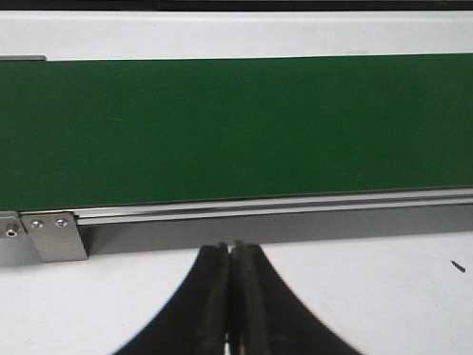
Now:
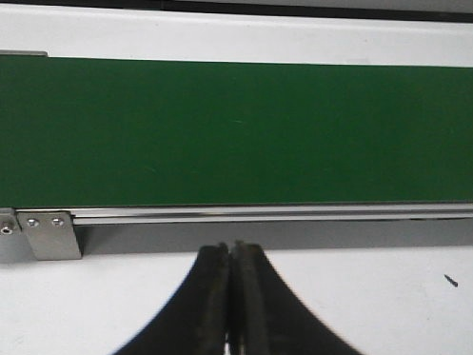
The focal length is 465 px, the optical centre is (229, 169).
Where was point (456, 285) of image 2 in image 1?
[463, 270]
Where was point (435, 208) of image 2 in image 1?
[439, 195]
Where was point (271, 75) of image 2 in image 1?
[270, 69]
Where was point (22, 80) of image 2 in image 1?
[22, 84]
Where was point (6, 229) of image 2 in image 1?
[11, 232]
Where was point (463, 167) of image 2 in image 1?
[467, 153]
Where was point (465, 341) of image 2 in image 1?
out of view
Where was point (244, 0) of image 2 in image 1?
out of view
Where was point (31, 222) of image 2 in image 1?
[36, 224]
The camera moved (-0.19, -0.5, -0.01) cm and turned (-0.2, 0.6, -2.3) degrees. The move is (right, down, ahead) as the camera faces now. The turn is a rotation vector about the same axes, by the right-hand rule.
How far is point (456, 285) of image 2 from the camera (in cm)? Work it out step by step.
In image 1: (463, 270)
Lens distortion: small
Corrected for the turn = (463, 270) rotated by (0.2, -0.6, 2.3) degrees = (453, 277)
Disparity in y = 277 − 285 = -8 px, too small to triangulate
Depth by eye ≈ 38.6 cm
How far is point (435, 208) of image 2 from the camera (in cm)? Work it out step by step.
In image 1: (439, 195)
Lens distortion: small
Corrected for the turn = (439, 195) rotated by (0.2, -0.6, 2.3) degrees = (432, 202)
Disparity in y = 202 − 208 = -6 px, too small to triangulate
Depth by eye ≈ 34.7 cm
